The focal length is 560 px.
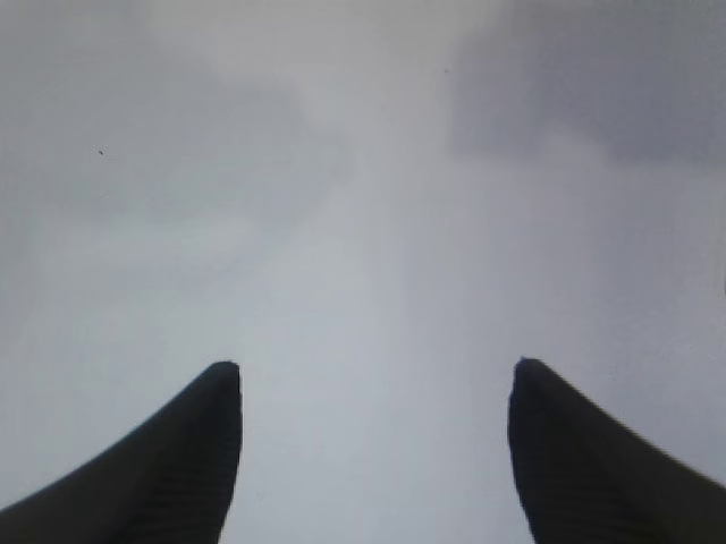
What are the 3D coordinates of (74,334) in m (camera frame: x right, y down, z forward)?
(-0.146, 0.041, 0.284)

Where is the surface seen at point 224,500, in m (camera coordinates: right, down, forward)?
(-0.027, 0.047, 0.108)

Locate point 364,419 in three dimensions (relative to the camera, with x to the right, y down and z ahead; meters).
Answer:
(0.000, 0.081, 0.270)

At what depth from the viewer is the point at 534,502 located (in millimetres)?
105

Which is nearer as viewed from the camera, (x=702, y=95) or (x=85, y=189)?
(x=702, y=95)

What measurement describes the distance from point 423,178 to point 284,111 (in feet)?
0.229

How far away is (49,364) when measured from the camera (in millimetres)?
288

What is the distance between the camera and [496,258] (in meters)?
0.251

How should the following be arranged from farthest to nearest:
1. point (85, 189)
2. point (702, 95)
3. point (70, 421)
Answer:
point (70, 421), point (85, 189), point (702, 95)

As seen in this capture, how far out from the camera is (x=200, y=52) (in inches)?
9.99

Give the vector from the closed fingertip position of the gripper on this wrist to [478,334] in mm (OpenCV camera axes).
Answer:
(50, 6, 136)

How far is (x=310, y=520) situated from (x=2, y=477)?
0.556ft

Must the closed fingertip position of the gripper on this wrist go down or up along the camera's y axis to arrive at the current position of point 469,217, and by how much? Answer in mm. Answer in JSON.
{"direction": "up", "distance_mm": 48}

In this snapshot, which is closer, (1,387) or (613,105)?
(613,105)

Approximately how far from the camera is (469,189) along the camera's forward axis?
24.7cm

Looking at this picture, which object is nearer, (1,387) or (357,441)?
(357,441)

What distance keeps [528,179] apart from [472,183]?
24mm

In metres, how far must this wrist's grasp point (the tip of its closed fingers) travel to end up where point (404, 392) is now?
0.150

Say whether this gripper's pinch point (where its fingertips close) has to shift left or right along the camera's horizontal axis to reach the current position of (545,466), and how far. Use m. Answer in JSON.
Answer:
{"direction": "right", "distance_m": 0.030}

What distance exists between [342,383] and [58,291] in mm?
149

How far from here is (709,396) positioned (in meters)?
0.247

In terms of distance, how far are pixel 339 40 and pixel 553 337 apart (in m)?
0.162

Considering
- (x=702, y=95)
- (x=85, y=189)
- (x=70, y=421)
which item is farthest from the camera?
(x=70, y=421)

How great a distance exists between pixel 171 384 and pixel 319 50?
176 millimetres

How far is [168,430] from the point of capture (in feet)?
0.292

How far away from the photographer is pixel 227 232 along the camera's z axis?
0.870 feet

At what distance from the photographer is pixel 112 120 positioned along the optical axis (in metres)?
0.264
